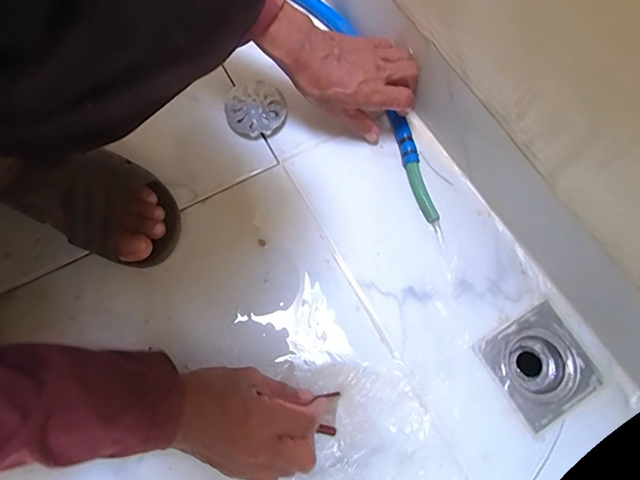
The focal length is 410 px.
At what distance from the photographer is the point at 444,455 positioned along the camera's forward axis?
39.8 centimetres

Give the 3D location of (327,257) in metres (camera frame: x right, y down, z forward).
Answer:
(0.008, 0.019, 0.455)

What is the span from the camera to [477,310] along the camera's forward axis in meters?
0.445

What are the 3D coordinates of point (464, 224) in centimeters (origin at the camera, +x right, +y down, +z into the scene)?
(16.4, -1.7, 46.9)

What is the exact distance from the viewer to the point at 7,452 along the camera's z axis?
264 millimetres

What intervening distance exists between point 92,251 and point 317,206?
24.2 centimetres

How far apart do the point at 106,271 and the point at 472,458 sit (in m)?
0.415

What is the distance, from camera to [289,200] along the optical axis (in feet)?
1.558

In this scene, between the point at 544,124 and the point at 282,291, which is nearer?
the point at 544,124

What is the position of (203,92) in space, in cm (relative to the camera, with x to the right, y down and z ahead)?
(-14.1, -17.8, 49.9)

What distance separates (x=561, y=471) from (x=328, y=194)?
1.202ft

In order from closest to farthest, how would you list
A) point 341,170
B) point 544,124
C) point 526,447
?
point 544,124 → point 526,447 → point 341,170

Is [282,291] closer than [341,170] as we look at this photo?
Yes

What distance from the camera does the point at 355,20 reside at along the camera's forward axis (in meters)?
0.527

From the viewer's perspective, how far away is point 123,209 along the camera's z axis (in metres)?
0.429

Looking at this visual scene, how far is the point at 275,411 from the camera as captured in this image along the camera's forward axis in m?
0.338

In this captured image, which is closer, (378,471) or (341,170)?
(378,471)

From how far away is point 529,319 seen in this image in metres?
0.444

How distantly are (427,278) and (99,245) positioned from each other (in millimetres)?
344

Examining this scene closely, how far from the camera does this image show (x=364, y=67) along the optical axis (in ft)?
1.387

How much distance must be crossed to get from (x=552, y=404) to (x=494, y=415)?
0.062m

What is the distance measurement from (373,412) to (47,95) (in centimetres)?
36.6

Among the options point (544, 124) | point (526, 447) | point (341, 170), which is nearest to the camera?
point (544, 124)
